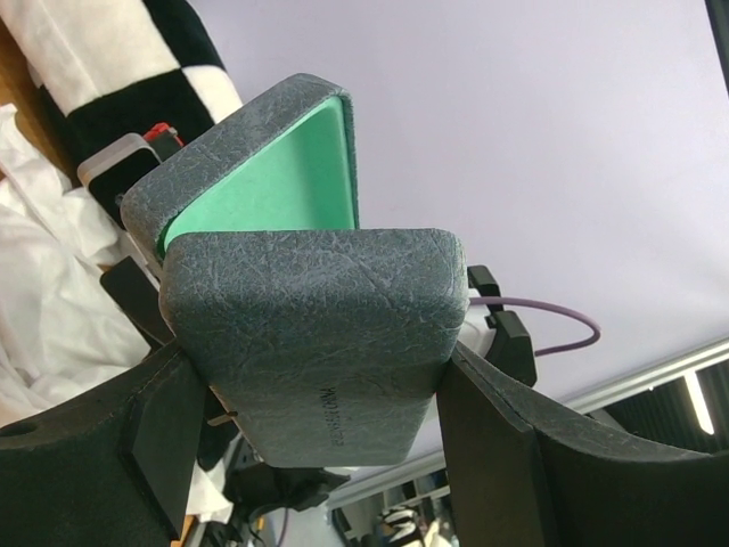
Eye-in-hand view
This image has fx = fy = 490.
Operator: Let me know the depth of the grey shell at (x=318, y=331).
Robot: ~106 millimetres.
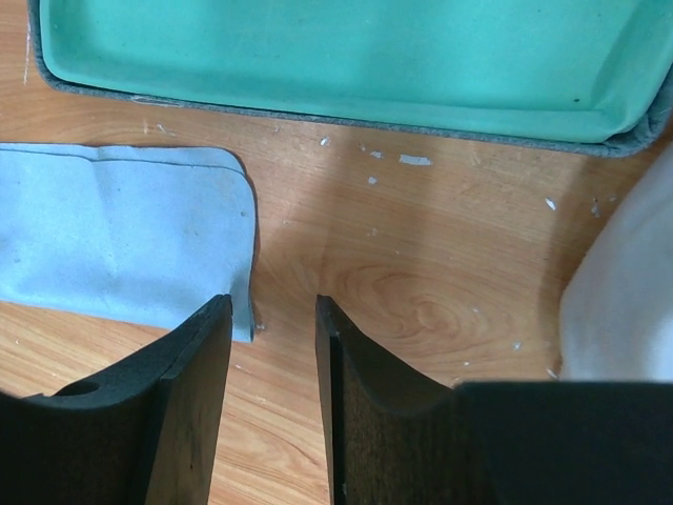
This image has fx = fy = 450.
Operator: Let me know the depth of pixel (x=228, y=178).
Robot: ~142 millimetres.
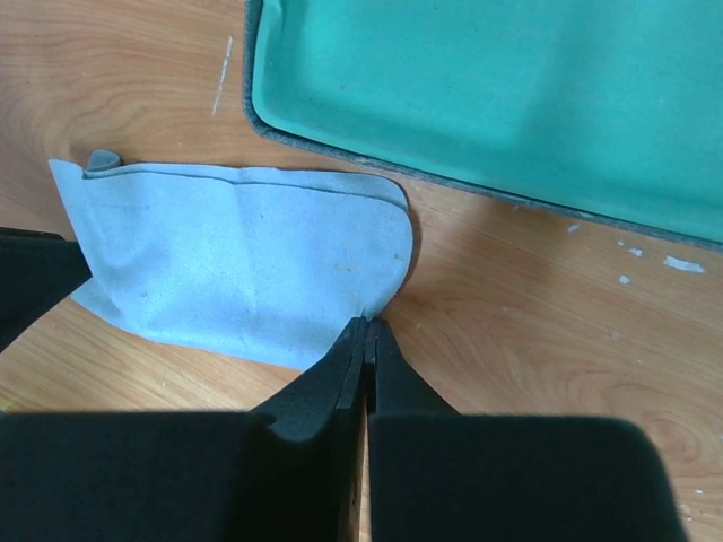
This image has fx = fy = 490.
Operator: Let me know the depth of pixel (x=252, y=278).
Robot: ~163 millimetres.
